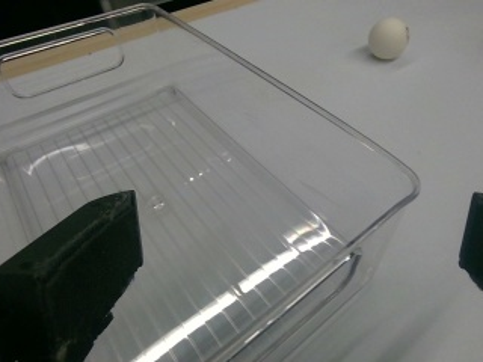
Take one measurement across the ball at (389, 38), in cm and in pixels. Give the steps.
Real span ≈ 3.9 cm
Edge pixels: (368, 36), (407, 41)
Span in pixels = sqrt((407 - 368)^2 + (41 - 36)^2) = 39 px
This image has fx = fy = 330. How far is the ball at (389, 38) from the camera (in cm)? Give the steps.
Depth = focal length * real span / span in pixels = 330 * 3.9 / 39 = 33.0 cm
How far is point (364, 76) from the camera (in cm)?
34.0
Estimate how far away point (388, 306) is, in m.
0.179
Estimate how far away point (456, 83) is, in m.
0.328
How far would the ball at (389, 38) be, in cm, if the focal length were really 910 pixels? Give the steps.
Depth = focal length * real span / span in pixels = 910 * 3.9 / 39 = 91.0 cm
